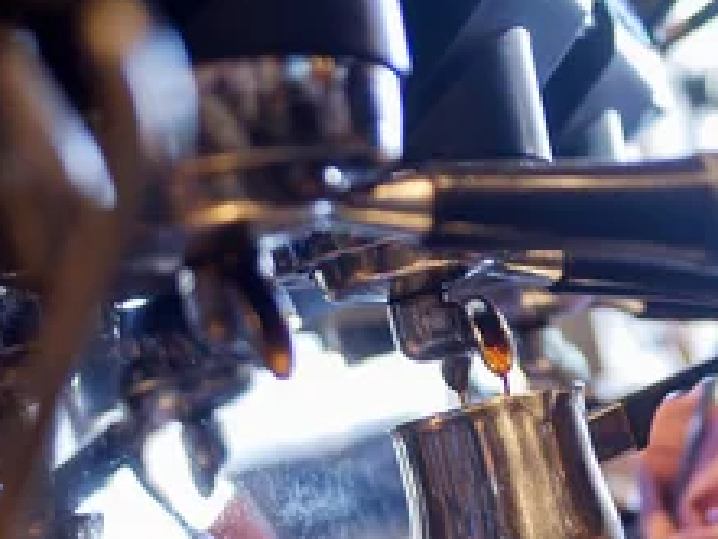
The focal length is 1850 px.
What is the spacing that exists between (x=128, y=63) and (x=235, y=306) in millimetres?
177

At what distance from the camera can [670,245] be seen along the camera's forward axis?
1.93 ft

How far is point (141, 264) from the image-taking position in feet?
1.54

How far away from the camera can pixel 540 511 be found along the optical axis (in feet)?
2.56

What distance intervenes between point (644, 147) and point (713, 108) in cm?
19

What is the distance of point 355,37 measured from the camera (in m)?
0.54

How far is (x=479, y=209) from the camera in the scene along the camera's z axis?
574 millimetres

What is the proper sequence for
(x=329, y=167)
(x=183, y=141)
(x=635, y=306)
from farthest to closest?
(x=635, y=306) > (x=329, y=167) > (x=183, y=141)

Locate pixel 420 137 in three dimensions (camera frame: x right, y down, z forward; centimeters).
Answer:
(3, -6, 79)

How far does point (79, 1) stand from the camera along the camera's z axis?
40 centimetres

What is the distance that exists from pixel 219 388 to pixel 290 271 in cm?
5

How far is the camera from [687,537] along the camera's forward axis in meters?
1.34

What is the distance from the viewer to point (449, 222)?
1.87 ft

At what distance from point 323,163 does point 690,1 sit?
258 centimetres

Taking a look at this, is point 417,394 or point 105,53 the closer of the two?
point 105,53

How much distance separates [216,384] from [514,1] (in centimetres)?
22

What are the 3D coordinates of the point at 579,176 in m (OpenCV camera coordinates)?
(0.07, -0.03, 0.58)

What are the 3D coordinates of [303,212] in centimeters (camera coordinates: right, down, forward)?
(-1, -2, 50)

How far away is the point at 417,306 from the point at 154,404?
0.49 ft

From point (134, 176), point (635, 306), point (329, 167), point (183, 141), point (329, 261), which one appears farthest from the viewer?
point (635, 306)

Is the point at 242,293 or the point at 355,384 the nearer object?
the point at 242,293

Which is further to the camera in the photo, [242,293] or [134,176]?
[242,293]

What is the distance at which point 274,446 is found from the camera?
968 mm
